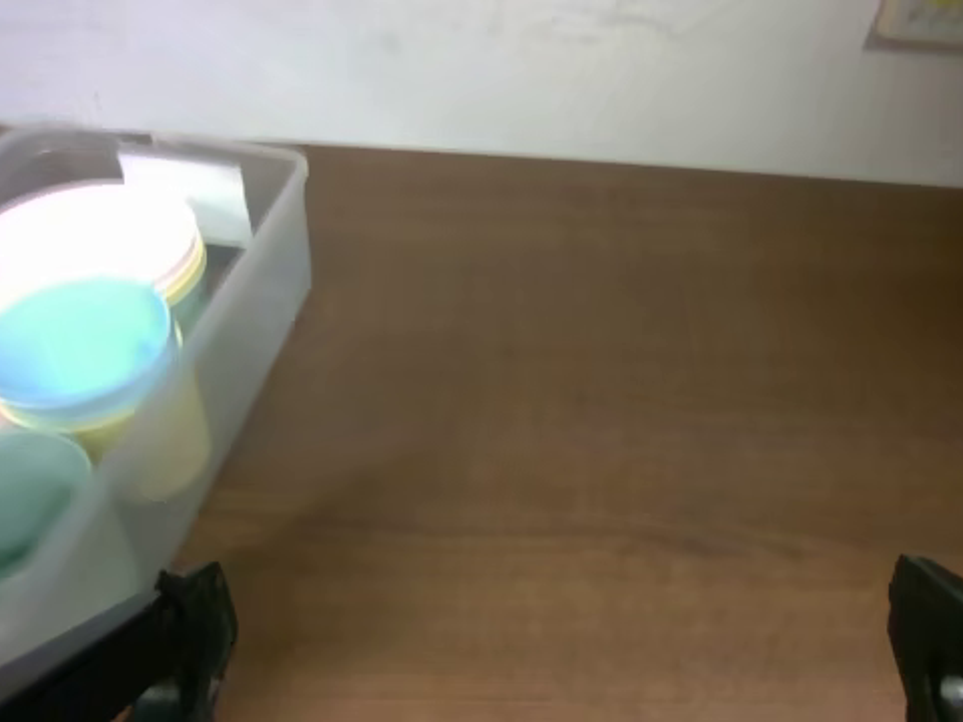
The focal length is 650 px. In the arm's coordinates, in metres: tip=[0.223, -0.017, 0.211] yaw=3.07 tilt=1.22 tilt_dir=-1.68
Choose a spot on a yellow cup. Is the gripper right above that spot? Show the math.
Yellow cup: at (163, 434)
Going straight down, the gripper lands: below the image
Offset right in the image: about -0.156 m
Offset up in the image: about 0.135 m
Image right, in the arm's axes = (cos(yaw), sin(yaw)) = (cos(3.07), sin(3.07)) = (-0.997, 0.072)
Image up, in the arm's axes = (-sin(yaw), cos(yaw)) = (-0.072, -0.997)
Move = offset right * image right + offset up * image up = -0.156 * (-0.997, 0.072) + 0.135 * (-0.072, -0.997) = (0.146, -0.146) m
Goal = tip + move = (0.223, -0.017) + (0.146, -0.146) = (0.369, -0.163) m
Distance to move = sqrt(0.146^2 + (-0.146)^2) = 0.206 m
Lined up (within 0.02 m)? 0.206 >= 0.02, so no
